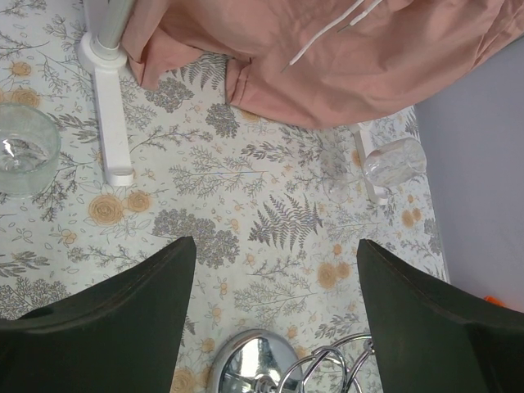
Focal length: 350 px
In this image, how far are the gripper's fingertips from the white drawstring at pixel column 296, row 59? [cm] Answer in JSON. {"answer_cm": 40.2}
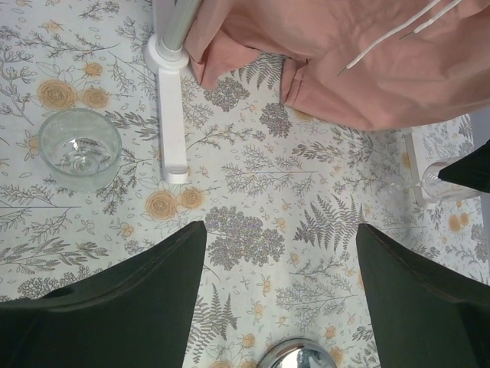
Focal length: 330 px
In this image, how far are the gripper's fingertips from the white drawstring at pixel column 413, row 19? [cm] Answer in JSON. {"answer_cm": 32.5}
